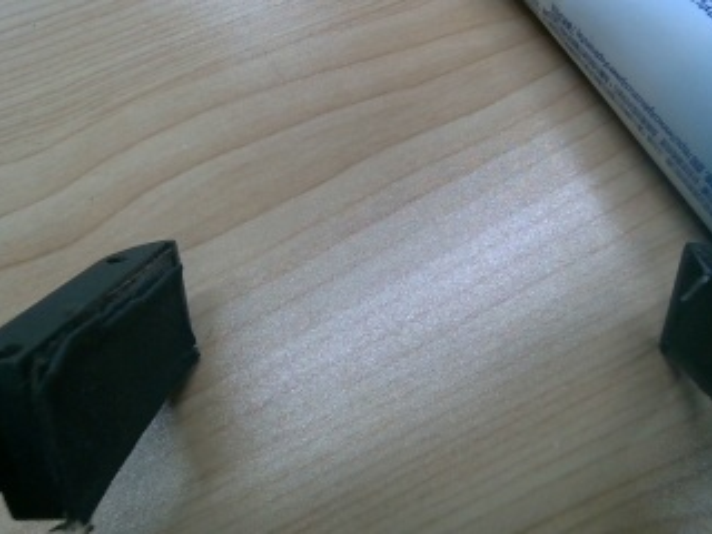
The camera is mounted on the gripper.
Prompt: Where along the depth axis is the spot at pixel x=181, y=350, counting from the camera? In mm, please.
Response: 89

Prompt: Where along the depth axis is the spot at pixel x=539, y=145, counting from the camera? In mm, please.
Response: 115

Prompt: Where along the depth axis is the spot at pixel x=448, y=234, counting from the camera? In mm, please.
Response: 107

